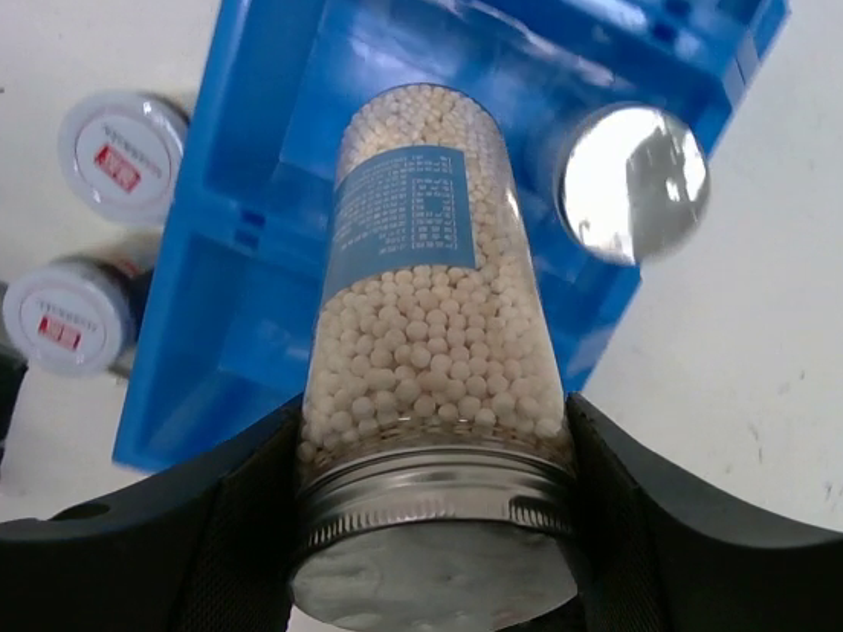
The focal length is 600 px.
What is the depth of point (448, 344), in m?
0.121
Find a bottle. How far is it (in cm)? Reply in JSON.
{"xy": [432, 406], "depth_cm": 10.9}
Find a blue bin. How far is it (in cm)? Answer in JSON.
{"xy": [549, 43], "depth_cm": 33.9}
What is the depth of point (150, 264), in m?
0.347
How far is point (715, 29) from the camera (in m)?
0.243
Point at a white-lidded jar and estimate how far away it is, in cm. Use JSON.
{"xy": [74, 310], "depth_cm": 30.1}
